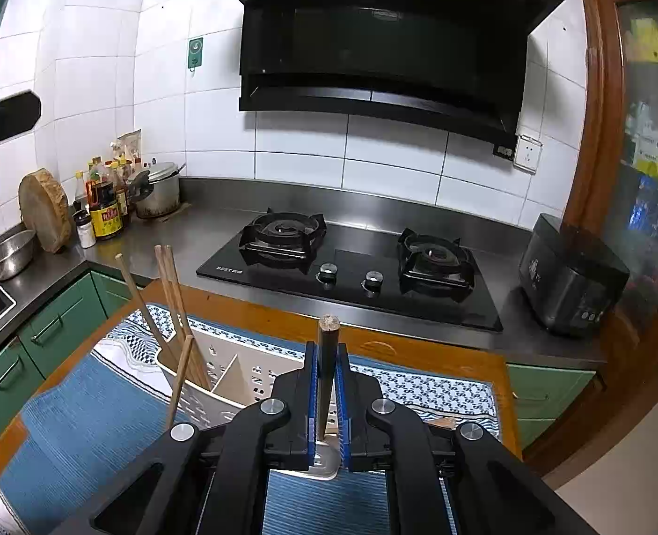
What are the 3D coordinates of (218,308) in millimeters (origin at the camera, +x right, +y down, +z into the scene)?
(-219, 79, 540)

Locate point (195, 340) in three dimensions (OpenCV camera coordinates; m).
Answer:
(-0.143, 0.078, 0.279)

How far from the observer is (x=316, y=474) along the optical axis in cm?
26.4

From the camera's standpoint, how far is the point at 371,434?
0.070 m

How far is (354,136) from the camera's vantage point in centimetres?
87.9

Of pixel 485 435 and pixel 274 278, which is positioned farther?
pixel 274 278

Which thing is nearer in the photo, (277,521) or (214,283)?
(277,521)

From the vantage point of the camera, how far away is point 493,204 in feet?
2.862

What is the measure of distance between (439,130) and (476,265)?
0.444 meters

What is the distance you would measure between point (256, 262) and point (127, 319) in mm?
359

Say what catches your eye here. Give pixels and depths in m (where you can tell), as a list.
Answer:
- wooden table [417,342]: 0.499 m
- dark wooden handle [325,373]: 0.109 m
- blue mat [70,434]

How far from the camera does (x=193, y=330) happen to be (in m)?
0.276

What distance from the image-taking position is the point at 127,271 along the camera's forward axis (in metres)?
0.209

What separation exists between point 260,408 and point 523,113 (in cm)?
106.4

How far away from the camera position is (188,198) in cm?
108.6

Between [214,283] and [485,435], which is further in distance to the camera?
[214,283]

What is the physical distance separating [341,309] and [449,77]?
713 mm

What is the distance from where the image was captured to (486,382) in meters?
0.401
